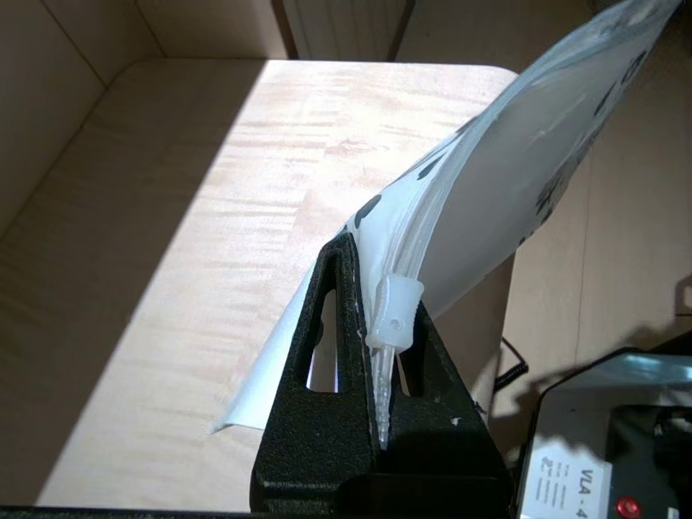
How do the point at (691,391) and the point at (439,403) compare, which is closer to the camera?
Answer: the point at (439,403)
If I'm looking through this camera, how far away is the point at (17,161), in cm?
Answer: 34.0 centimeters
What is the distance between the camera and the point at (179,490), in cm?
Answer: 22.6 centimeters
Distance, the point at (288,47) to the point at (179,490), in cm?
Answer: 32.6 centimeters
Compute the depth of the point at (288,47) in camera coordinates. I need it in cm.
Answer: 37.8 centimeters
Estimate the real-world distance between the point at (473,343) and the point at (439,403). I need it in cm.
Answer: 17.9 centimeters
